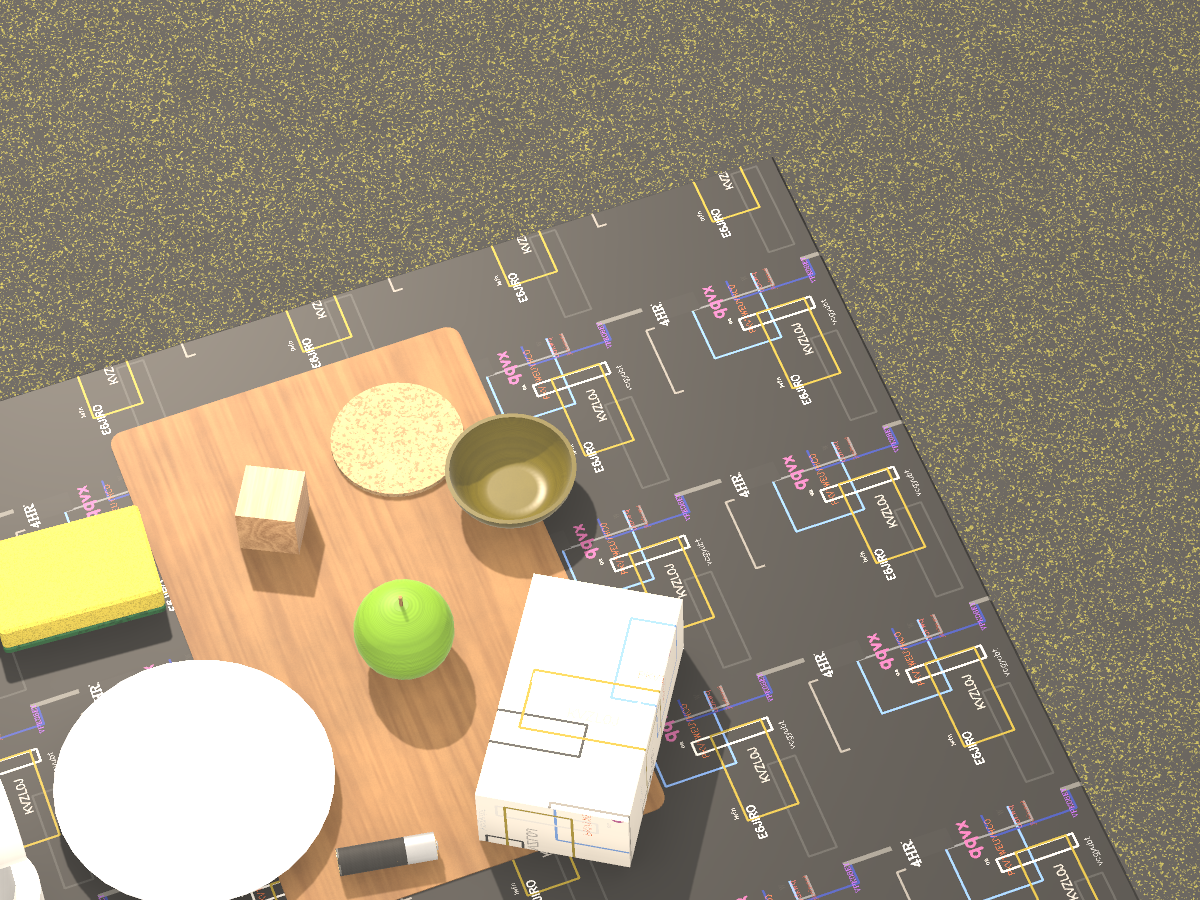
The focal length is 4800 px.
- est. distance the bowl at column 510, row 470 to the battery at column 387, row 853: 0.31 m
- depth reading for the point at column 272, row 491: 3.25 m
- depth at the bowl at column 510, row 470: 3.30 m
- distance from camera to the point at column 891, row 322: 4.11 m
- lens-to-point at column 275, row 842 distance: 3.14 m
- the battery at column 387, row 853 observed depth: 3.12 m
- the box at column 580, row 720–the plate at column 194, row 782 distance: 0.26 m
